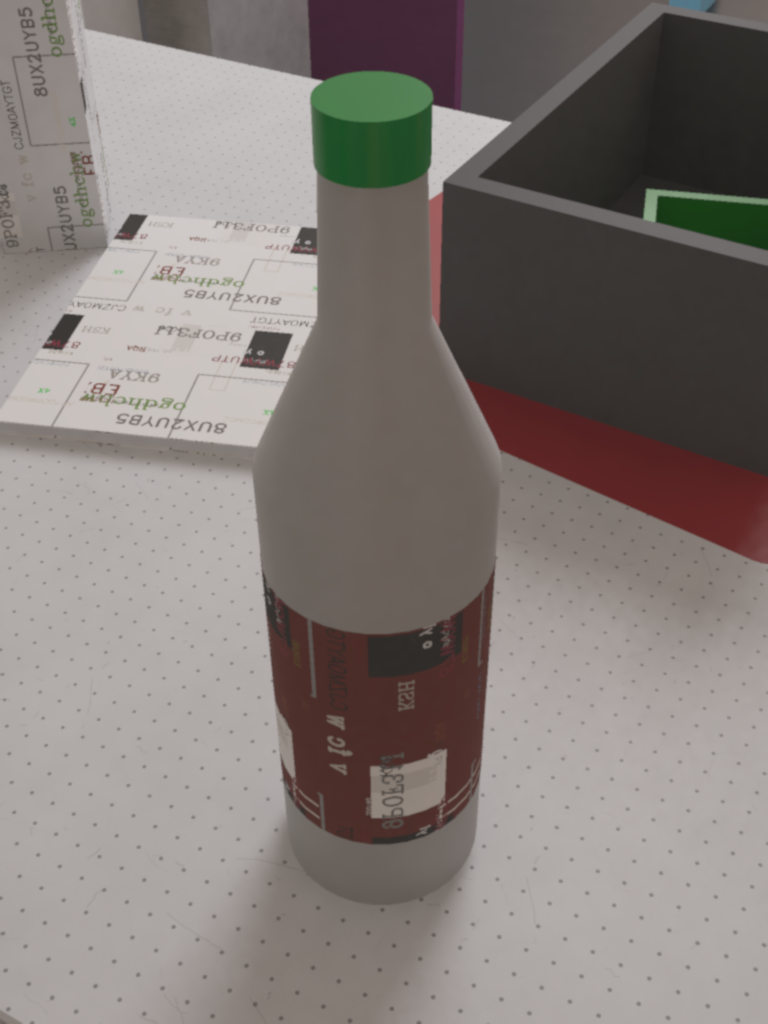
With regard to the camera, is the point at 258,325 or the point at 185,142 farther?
the point at 185,142

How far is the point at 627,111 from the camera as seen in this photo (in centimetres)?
84.4

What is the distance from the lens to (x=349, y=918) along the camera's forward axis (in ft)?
1.556

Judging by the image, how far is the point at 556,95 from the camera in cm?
74.2

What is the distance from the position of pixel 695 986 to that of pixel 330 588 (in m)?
0.212

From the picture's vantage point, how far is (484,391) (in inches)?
28.54

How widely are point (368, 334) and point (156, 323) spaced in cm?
45.5

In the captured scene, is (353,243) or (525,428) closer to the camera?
(353,243)

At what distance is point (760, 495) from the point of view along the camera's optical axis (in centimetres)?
65.4

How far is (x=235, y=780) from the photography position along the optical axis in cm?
52.2

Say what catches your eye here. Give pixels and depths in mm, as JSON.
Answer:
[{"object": "book", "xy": [175, 339], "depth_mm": 751}]

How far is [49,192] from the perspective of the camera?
32.31 inches

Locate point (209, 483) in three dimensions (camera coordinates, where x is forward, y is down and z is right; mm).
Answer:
(666, -15, -92)

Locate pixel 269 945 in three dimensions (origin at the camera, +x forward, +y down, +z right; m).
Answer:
(0.466, 0.160, -0.042)

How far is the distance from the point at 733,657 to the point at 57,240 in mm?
527

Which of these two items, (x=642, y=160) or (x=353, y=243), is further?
(x=642, y=160)

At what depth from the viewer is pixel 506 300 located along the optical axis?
686 mm

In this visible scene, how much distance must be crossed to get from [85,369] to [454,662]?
1.323 feet
